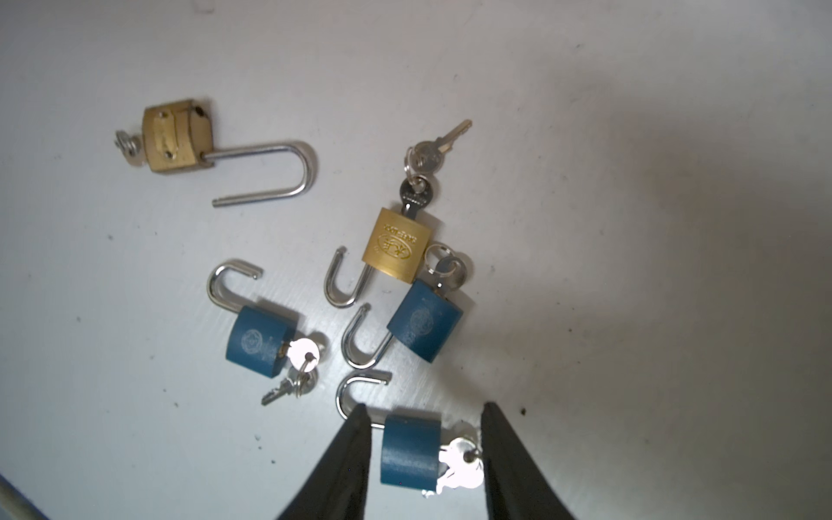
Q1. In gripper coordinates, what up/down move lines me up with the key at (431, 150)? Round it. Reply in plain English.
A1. Go 7 centimeters up.

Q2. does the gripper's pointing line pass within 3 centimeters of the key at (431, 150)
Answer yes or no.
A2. No.

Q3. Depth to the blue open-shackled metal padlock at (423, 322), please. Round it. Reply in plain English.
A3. It's roughly 12 centimeters from the lens.

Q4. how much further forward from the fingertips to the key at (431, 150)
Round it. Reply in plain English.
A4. The key at (431, 150): 8 centimeters.

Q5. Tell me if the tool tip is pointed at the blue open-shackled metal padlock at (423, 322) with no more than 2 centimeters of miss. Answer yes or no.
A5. Yes.

